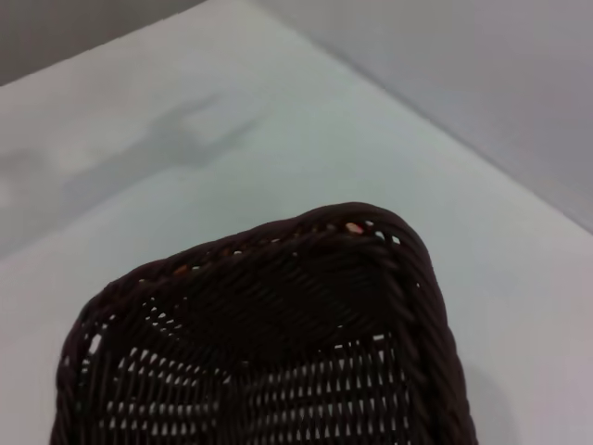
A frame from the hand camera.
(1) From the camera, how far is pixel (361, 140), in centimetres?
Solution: Somewhere near 53.7 cm.
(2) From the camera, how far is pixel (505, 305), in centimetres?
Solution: Somewhere near 43.0 cm.
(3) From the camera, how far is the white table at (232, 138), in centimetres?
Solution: Somewhere near 53.9 cm.
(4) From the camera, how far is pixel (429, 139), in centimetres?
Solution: Somewhere near 54.0 cm.
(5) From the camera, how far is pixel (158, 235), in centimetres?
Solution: Somewhere near 47.2 cm.
